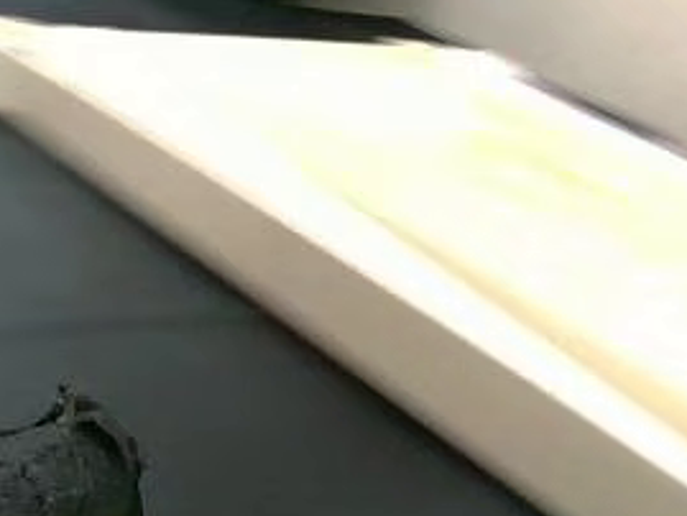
The spot at pixel (x=570, y=399) — depth in centimetres? No need to be exact. Just the number.
Answer:
30
What's nearer the camera in this picture, the spot at pixel (x=123, y=141) or the spot at pixel (x=310, y=320)?
Answer:
spot at pixel (x=310, y=320)
what depth is the spot at pixel (x=586, y=417) at
Report lengths in centimetres. No need to be exact. Just the number.
Answer:
29
Can you estimate how far the spot at pixel (x=570, y=399) is from the spot at pixel (x=310, y=320) in centimetres? No need to be exact. Just the number.
Answer:
11
